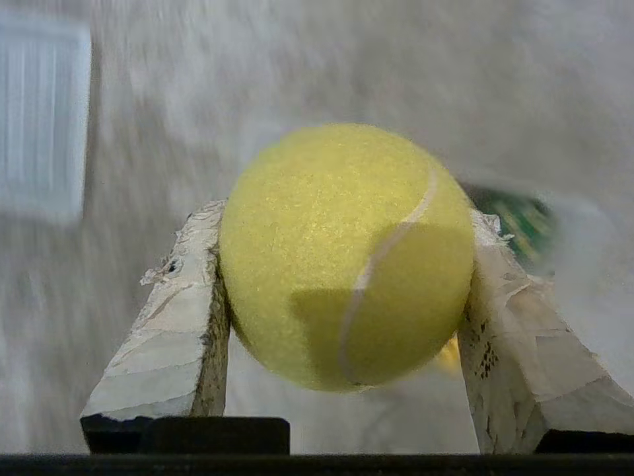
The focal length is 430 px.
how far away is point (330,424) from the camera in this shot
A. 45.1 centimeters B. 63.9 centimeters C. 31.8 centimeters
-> A
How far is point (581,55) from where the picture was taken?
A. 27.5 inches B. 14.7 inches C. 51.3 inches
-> B
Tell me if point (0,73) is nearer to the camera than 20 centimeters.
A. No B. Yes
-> A
